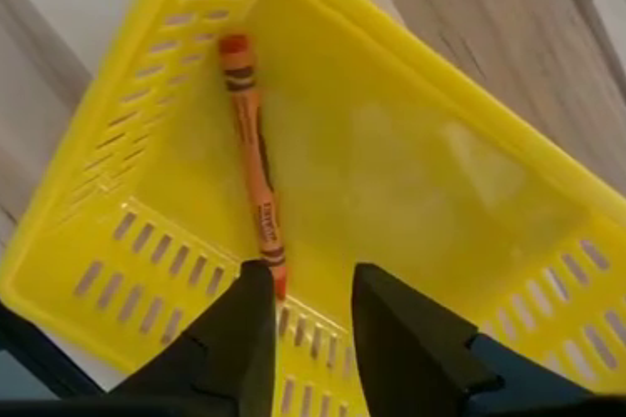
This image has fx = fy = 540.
Imagine someone sliding the yellow basket at pixel (526, 294) over to the orange crayon. Right or left, in the image?
Left.
Direction in the image for moving the orange crayon to the yellow basket at pixel (526, 294)? Answer up or down.
Down.
